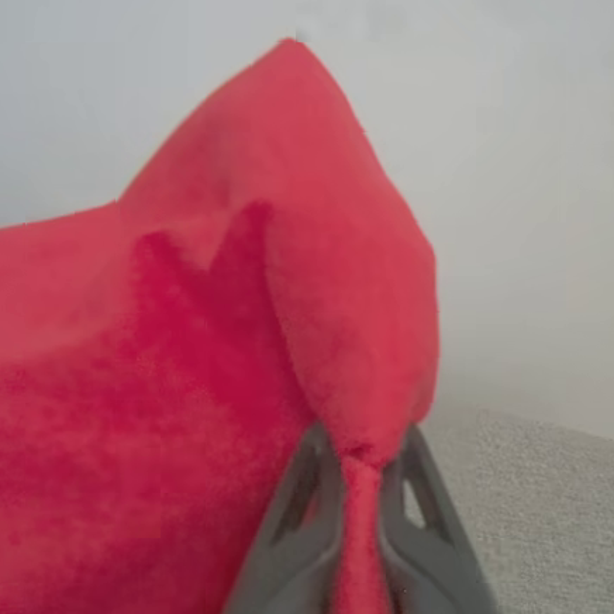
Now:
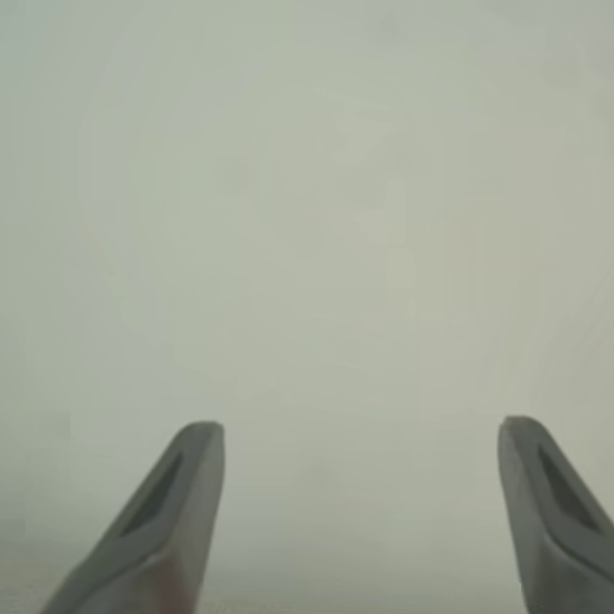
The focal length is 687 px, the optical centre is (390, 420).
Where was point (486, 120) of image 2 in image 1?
out of view
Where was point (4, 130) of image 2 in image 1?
out of view
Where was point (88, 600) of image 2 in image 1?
on the gripper
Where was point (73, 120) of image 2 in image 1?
out of view
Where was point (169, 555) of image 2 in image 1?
on the gripper
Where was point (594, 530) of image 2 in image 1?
on the gripper
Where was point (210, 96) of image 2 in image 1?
out of view
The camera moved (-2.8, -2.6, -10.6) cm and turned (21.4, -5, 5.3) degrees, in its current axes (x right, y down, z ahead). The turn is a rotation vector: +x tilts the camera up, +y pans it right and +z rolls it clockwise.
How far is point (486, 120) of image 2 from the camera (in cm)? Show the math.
Match in image 1: out of view, so can't triangulate
Depth by eye ≈ 36.5 cm
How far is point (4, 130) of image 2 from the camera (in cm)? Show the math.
Match in image 1: out of view, so can't triangulate
Depth by eye ≈ 37.3 cm
